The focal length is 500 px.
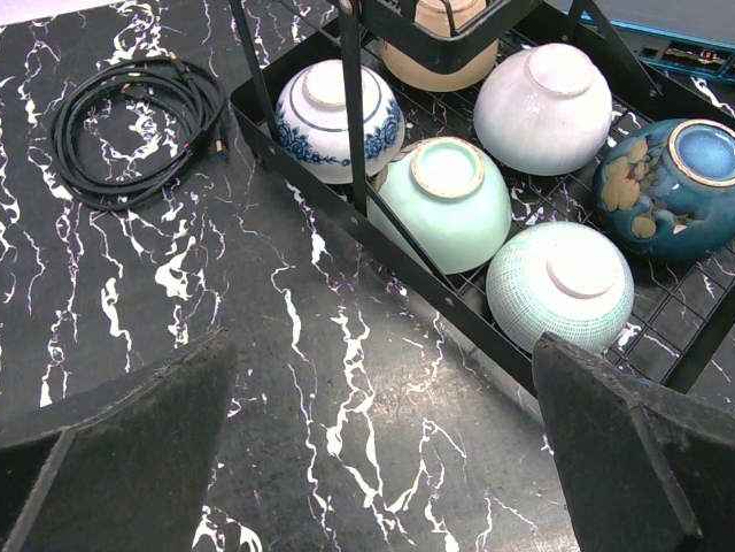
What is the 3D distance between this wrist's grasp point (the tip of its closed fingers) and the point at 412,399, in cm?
24.8

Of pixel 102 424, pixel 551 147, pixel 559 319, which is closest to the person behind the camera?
pixel 102 424

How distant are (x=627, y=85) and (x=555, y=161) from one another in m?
0.12

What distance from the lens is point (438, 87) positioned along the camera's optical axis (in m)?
0.46

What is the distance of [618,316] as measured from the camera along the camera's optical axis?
0.34 metres

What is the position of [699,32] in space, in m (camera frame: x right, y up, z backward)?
(0.325, 0.237, -0.466)

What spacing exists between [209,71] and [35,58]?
0.607ft

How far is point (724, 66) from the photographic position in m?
0.48

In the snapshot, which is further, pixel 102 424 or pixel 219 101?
pixel 219 101

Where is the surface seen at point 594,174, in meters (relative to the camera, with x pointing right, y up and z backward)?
(0.197, 0.088, -0.420)

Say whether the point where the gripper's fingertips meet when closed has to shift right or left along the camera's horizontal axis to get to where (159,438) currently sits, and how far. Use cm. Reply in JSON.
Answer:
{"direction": "left", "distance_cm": 4.7}

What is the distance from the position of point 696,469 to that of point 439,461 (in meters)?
0.32

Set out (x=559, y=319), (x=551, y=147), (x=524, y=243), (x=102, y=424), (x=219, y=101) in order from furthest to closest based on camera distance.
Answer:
(x=219, y=101) → (x=551, y=147) → (x=524, y=243) → (x=559, y=319) → (x=102, y=424)

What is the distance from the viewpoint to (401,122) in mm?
435

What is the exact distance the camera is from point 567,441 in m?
0.12

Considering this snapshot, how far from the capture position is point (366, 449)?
1.215 feet

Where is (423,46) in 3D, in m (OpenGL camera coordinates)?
(0.023, 0.092, -0.199)

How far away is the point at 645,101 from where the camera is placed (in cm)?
43.7

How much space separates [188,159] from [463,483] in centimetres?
36.3

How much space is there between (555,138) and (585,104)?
3.5 centimetres

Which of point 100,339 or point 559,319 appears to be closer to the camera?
point 559,319

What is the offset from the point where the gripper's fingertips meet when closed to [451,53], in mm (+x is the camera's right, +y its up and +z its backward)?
(29, 107, -46)

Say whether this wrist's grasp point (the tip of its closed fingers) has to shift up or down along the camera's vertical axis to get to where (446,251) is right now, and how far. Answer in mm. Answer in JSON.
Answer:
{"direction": "up", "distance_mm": 38}

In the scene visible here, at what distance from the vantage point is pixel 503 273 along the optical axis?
1.195ft

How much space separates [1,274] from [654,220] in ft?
1.76

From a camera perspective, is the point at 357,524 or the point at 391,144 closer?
the point at 357,524

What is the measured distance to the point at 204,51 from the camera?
1.735ft
